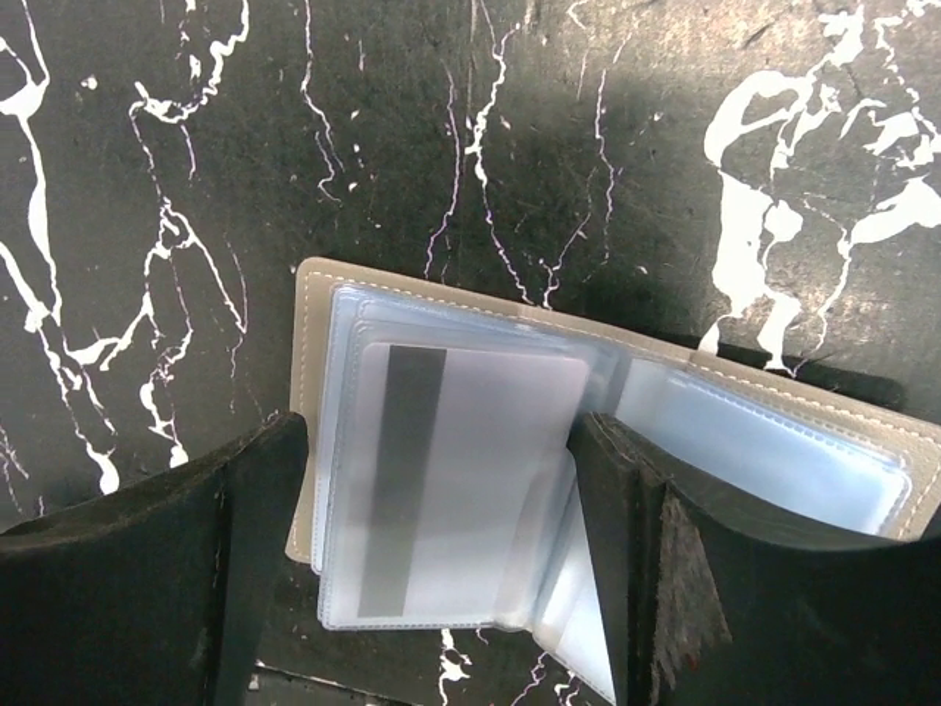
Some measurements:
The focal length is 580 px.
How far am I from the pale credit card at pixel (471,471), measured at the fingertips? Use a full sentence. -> The gap from the gripper tips to the pale credit card at pixel (471,471) is around 0.015 meters.
